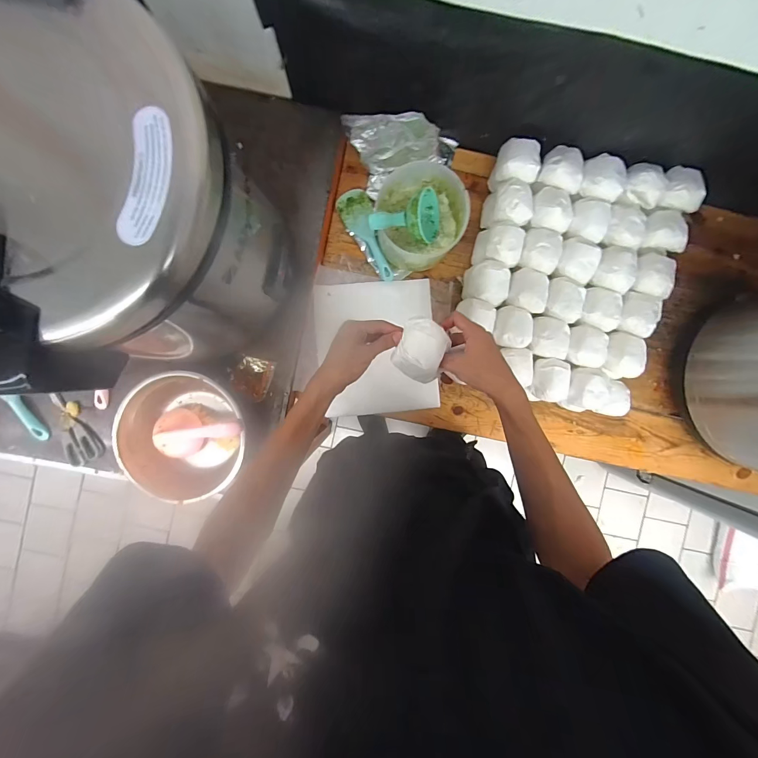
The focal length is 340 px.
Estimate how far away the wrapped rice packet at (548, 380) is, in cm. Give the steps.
Endpoints: (552, 358), (552, 403)
Real size ≈ 8.6 cm
Apparent size = 403 - 358 = 45 px
Distance = focal length × real size / apparent size = 340 × 8.6 / 45 = 65.0 cm
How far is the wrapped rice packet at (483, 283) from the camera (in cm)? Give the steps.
Endpoints: (462, 283), (510, 283)
Real size ≈ 9.3 cm
Apparent size = 510 - 462 = 48 px
Distance = focal length × real size / apparent size = 340 × 9.3 / 48 = 65.9 cm
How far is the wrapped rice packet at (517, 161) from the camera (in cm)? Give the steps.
Endpoints: (536, 141), (490, 191)
Real size ≈ 13.4 cm
Apparent size = √((536 - 490)² + (191 - 141)²) = 68 px
Distance = focal length × real size / apparent size = 340 × 13.4 / 68 = 67.0 cm
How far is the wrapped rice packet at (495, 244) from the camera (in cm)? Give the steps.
Endpoints: (473, 246), (523, 245)
Real size ≈ 9.8 cm
Apparent size = √((523 - 473)² + (246 - 245)²) = 50 px
Distance = focal length × real size / apparent size = 340 × 9.8 / 50 = 66.6 cm
